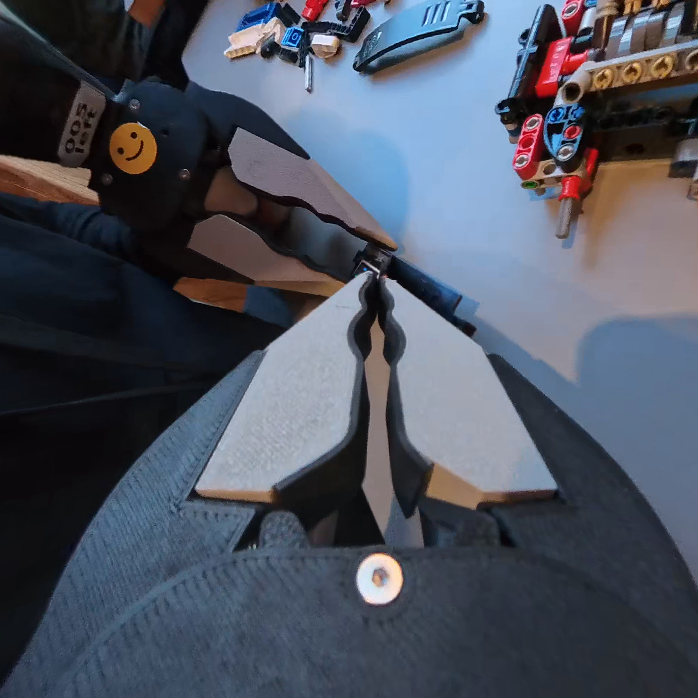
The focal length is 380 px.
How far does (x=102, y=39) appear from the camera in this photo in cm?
107.4

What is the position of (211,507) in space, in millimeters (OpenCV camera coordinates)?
(-22, 25, 67)

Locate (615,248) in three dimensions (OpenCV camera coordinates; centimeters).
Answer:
(10.2, -3.9, 13.4)

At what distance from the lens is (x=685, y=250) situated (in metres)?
0.119

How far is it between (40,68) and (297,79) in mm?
249

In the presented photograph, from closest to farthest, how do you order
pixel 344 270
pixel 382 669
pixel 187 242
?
1. pixel 382 669
2. pixel 187 242
3. pixel 344 270

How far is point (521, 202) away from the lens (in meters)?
0.163

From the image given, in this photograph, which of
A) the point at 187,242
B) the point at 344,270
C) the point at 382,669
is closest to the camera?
the point at 382,669

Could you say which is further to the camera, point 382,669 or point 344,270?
point 344,270

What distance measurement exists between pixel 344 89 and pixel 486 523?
316mm

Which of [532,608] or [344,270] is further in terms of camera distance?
[344,270]

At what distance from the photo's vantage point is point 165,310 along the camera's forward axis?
281 mm

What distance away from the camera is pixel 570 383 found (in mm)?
139

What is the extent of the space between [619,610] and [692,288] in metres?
0.119

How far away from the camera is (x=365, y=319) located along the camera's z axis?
0.110m

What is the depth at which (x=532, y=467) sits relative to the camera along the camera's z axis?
2.69 inches

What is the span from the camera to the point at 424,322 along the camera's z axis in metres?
0.107

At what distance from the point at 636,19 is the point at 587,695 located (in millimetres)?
173

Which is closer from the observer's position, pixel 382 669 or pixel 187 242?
pixel 382 669

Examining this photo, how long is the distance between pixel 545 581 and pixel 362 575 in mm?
24

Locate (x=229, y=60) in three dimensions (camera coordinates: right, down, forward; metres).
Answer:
(-0.148, -0.364, 0.458)

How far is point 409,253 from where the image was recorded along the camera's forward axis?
205 mm
